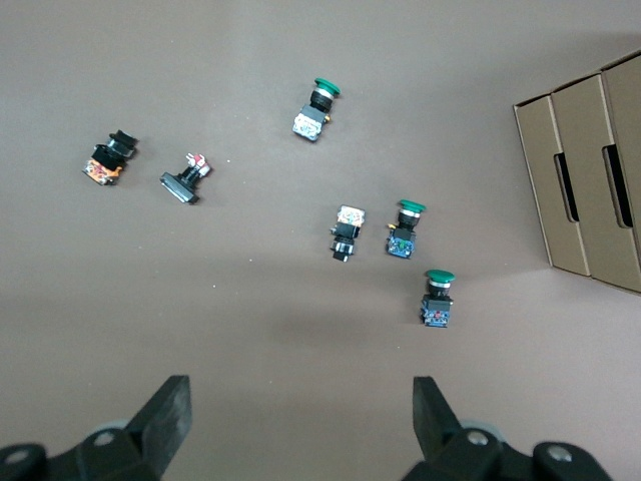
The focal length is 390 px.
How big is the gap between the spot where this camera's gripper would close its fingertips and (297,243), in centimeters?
40.4

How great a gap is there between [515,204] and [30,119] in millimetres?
699

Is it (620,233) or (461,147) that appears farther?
(461,147)

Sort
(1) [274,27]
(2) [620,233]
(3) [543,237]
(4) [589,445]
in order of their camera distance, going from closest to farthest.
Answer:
(2) [620,233]
(1) [274,27]
(3) [543,237]
(4) [589,445]

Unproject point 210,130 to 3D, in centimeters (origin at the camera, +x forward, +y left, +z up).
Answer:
(54.3, 15.8, 15.6)

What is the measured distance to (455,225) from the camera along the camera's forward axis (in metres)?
0.561

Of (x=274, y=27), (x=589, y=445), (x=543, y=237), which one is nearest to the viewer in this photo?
(x=274, y=27)

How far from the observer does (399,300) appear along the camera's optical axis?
574mm

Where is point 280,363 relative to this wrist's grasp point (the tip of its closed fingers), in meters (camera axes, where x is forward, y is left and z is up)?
(0.421, 0.053, -0.123)

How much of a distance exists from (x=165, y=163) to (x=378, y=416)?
19.37 inches

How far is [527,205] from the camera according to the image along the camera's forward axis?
558mm

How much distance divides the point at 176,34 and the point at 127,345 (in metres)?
0.453

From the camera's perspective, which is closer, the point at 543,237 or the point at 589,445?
the point at 543,237

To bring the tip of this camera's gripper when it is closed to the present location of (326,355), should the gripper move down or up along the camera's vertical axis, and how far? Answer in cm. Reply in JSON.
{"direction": "down", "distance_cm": 11.1}

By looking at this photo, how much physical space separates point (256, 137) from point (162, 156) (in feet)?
0.448

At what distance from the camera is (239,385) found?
1.934ft

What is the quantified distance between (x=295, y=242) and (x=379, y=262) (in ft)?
0.408

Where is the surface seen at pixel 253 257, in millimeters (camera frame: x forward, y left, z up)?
(565, 101, -22)

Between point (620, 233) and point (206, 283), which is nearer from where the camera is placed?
point (620, 233)

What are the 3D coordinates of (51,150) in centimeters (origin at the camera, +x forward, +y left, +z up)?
(54.5, 38.5, 13.0)

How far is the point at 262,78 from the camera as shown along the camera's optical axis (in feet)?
1.754

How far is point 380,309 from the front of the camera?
575 millimetres

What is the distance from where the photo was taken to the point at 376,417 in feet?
1.958

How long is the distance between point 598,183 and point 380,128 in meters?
0.271

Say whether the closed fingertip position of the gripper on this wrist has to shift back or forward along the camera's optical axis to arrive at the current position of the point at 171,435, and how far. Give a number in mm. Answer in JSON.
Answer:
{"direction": "back", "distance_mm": 31}

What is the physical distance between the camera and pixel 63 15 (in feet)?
1.716

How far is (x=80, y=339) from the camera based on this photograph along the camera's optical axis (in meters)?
0.579
